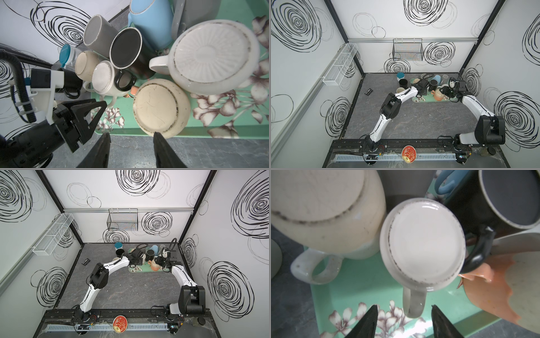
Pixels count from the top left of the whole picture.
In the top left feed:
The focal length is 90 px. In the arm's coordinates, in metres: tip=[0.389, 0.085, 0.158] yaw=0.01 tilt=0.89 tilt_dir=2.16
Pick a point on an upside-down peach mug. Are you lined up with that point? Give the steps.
Upside-down peach mug: at (160, 107)
Where the gripper would land if lowered straight down: (149, 128)
Offset right in the image ~ 0.018 m
Offset up in the image ~ 0.027 m
Image right, in the arm's axes = (cos(yaw), sin(yaw)) = (cos(0.01), sin(0.01)) = (1.000, 0.010)
Image up, in the arm's axes = (-sin(yaw), cos(yaw)) = (-0.010, 1.000)
Move = offset right * image right + offset up * image up = 0.018 * (1.000, 0.010) + 0.027 * (-0.010, 1.000) = (0.018, 0.027) m
Target = tip + move = (0.389, 0.085) + (0.018, 0.027) = (0.407, 0.112) m
Distance to move = sqrt(0.018**2 + 0.027**2) = 0.032 m
Lined up (within 0.02 m)? 0.032 >= 0.02, so no
